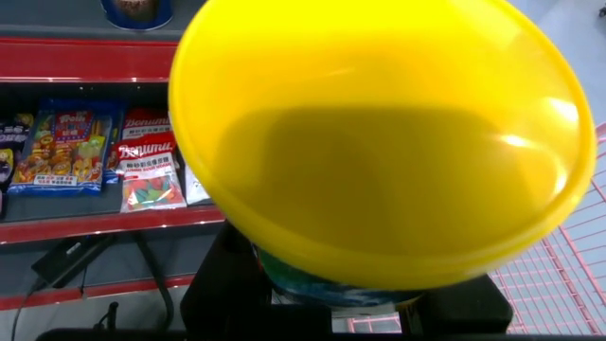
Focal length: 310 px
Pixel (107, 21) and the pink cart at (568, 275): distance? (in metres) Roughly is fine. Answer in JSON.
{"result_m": 0.95}
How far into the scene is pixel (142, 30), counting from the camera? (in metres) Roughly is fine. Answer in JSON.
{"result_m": 0.32}
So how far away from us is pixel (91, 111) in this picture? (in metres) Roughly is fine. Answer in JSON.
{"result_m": 0.70}
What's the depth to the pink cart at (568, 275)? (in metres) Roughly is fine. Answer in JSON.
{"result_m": 0.69}
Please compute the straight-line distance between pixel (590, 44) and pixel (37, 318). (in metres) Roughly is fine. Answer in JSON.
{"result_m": 3.30}
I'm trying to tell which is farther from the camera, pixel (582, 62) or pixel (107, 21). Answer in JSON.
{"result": "pixel (582, 62)"}
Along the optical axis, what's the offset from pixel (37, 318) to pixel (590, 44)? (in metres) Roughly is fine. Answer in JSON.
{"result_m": 1.25}
